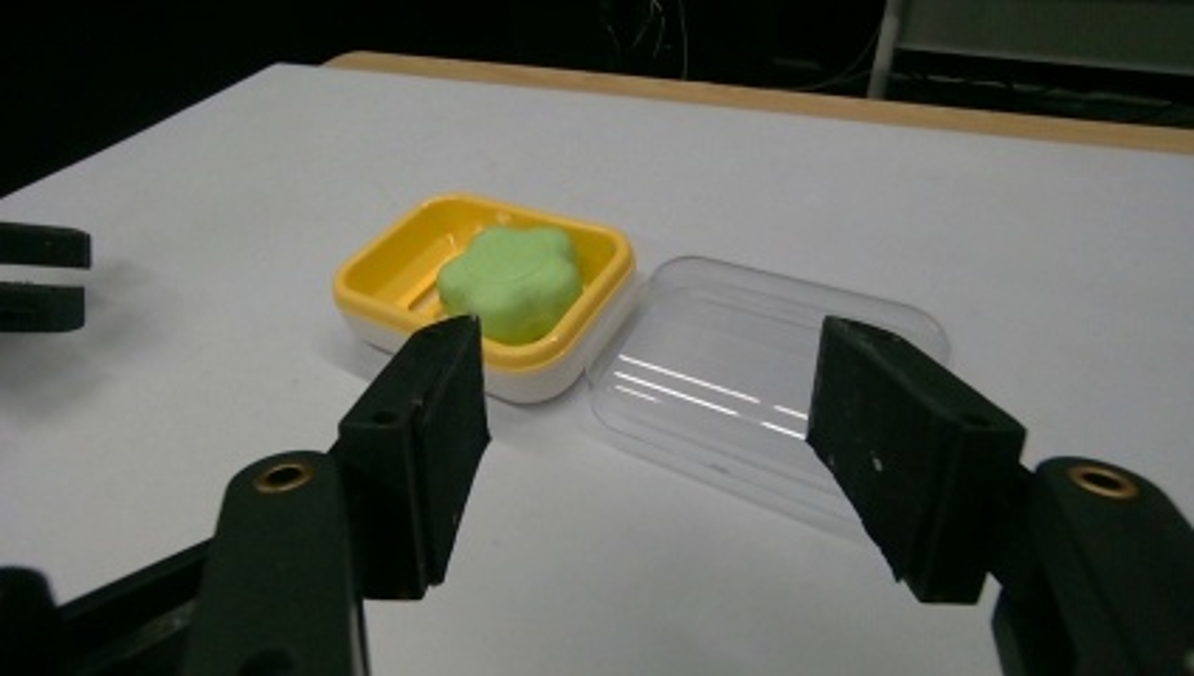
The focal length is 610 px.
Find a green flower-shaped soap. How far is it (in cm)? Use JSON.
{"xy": [508, 283], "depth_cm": 25.4}
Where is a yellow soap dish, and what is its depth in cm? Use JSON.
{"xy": [395, 277], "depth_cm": 31.5}
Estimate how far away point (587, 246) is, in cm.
29.5
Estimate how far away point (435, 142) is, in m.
0.461
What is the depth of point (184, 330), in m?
0.335
